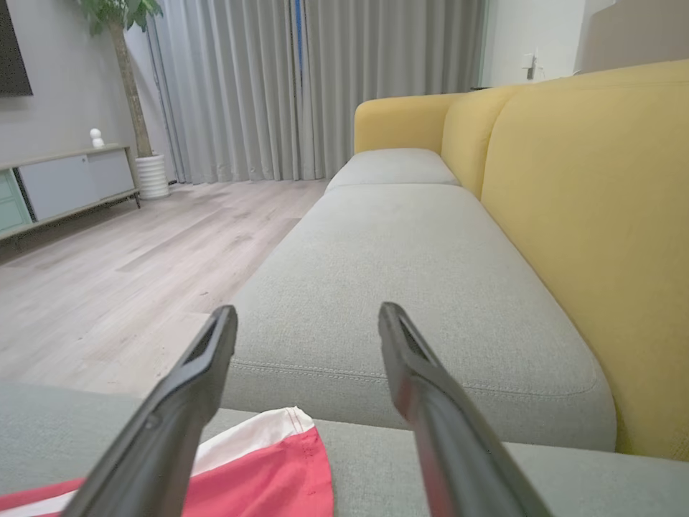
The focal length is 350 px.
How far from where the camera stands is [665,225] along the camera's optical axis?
0.426m

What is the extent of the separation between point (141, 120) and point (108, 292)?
6.729 ft

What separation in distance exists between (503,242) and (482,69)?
8.512ft

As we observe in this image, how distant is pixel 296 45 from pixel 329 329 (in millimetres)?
3274

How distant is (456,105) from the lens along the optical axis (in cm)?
205.6

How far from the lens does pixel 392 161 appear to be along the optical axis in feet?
6.279

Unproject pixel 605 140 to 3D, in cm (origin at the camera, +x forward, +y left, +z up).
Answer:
(58.1, -38.9, 17.6)

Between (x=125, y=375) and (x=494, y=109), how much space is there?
145.6 centimetres

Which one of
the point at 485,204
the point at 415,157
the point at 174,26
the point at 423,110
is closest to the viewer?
the point at 485,204

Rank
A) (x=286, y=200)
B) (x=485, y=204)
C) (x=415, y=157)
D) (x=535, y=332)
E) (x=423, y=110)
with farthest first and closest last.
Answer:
(x=286, y=200) > (x=423, y=110) > (x=415, y=157) > (x=485, y=204) > (x=535, y=332)

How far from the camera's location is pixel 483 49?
2.968 metres

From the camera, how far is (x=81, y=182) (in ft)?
6.997

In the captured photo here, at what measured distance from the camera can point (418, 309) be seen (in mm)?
522

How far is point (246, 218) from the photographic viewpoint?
231.2 cm

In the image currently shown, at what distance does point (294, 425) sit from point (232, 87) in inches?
141.86

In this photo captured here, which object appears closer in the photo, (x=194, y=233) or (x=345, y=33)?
(x=194, y=233)

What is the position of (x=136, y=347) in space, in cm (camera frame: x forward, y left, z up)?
(101.3, 64.2, -27.5)

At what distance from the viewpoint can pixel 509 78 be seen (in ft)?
7.148

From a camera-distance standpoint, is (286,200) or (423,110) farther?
(286,200)

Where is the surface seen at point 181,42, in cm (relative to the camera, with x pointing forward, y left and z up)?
(319.0, 148.2, 196.4)

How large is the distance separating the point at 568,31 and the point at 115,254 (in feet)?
7.265

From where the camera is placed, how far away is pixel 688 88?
0.454m

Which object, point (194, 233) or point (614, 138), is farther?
point (194, 233)
